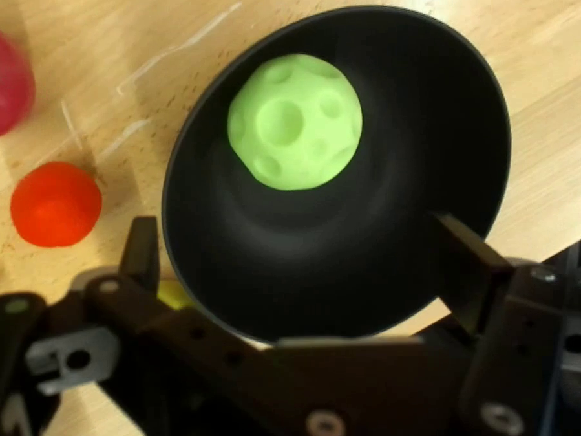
The physical width of the pale green dimpled fruit comes out to six centimetres.
The camera sees the black bowl at a depth of thirty centimetres.
